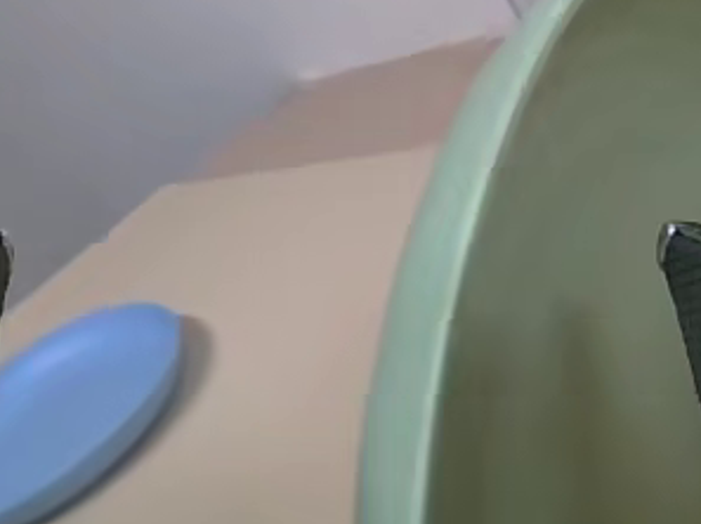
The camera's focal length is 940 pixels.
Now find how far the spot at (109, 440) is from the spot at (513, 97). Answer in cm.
I get 40.8 cm.
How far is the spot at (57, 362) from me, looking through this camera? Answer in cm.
Roughly 60.1 cm.
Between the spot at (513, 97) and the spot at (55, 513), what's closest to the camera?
The spot at (513, 97), it seems.
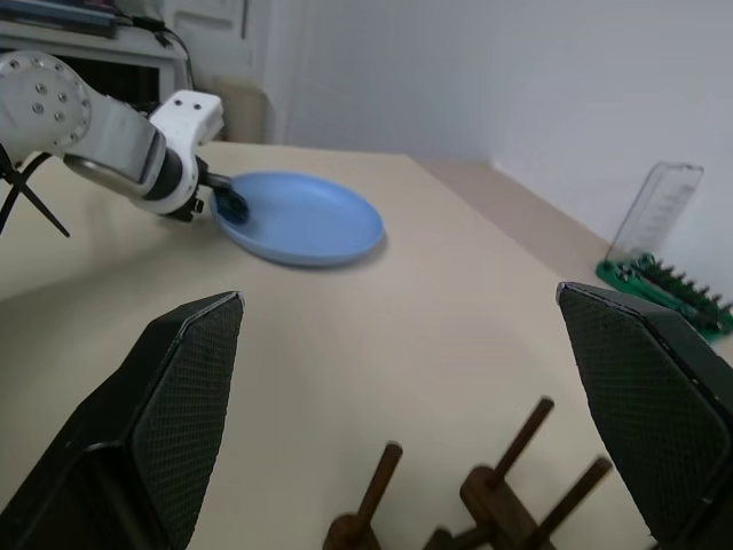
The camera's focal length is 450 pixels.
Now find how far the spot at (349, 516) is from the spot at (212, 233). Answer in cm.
I get 33.4 cm.
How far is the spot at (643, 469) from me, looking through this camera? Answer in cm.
Roughly 7.2 cm.
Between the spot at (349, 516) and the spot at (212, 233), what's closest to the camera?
The spot at (349, 516), it seems.
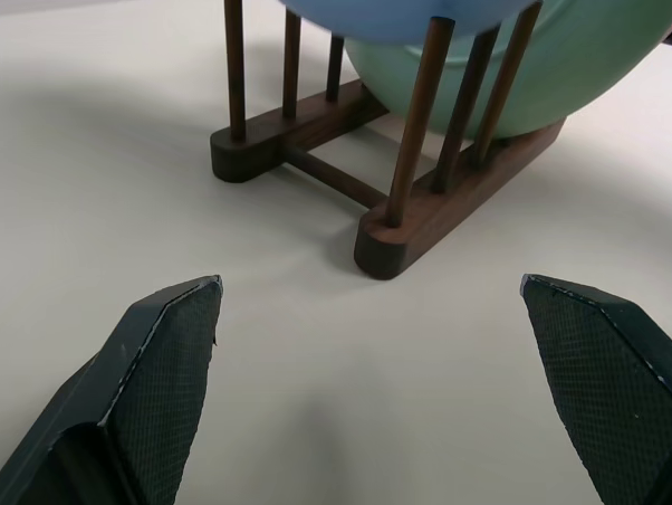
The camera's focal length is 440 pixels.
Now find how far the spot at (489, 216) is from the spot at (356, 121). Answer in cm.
I get 11.0 cm.
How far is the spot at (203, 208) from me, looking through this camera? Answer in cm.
Roughly 20.9 cm.
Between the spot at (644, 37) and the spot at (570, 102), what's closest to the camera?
The spot at (644, 37), it seems.
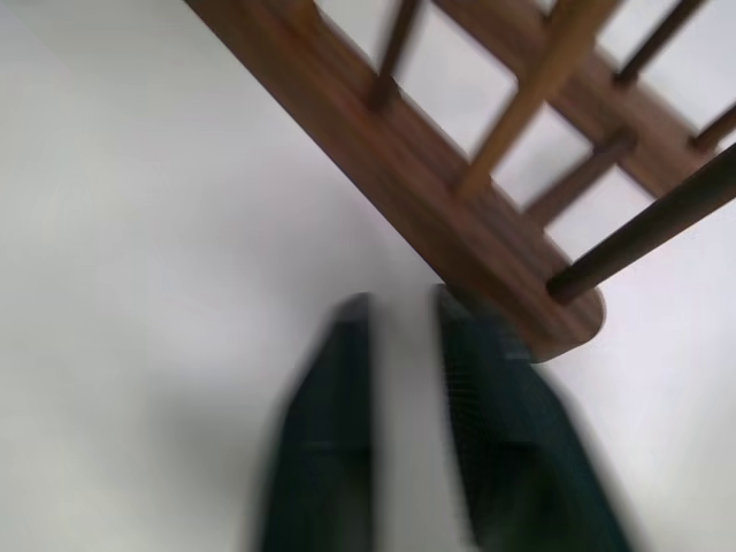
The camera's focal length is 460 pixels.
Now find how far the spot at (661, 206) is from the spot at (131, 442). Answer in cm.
I get 11.8 cm.
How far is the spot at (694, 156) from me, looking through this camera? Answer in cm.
Roughly 18.2 cm.
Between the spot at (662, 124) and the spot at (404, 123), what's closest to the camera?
The spot at (404, 123), it seems.
